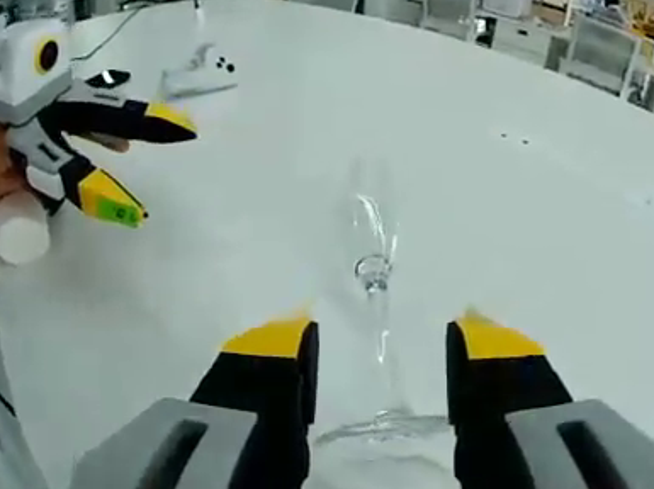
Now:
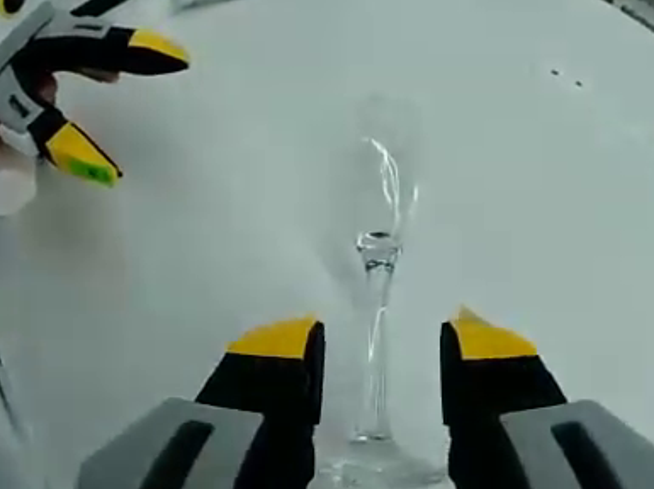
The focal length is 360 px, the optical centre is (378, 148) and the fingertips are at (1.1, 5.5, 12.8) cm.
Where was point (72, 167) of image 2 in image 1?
[99, 208]
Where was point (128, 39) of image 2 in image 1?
[144, 110]
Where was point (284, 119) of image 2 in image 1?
[275, 185]
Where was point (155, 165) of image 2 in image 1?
[162, 222]
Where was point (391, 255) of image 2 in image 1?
[385, 277]
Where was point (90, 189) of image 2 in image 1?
[107, 236]
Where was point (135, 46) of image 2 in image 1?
[150, 116]
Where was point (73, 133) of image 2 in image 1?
[103, 177]
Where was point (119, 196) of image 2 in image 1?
[129, 246]
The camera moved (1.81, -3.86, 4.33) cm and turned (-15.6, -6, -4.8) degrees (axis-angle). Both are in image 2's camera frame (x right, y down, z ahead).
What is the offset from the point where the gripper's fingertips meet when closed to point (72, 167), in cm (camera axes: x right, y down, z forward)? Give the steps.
Match in image 1: (99, 208)
Lens distortion: too large to triangulate
Depth ≈ 15.0 cm
Right of the camera ≈ -17.5 cm
Down from the camera ≈ 1.1 cm
From the fingertips = (right, down, depth) − fingertips = (-17.5, 1.1, 15.0) − (1.1, 5.5, 12.8) = (-18.6, -4.4, 2.2) cm
Would closing now pinch that exact spot? no
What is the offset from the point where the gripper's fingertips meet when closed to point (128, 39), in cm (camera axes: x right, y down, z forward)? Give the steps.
Match in image 1: (144, 110)
Lens distortion: too large to triangulate
Depth ≈ 20.0 cm
Right of the camera ≈ -17.6 cm
Down from the camera ≈ -7.6 cm
From the fingertips = (right, down, depth) − fingertips = (-17.6, -7.6, 20.0) − (1.1, 5.5, 12.8) = (-18.7, -13.1, 7.2) cm
Would closing now pinch that exact spot? no
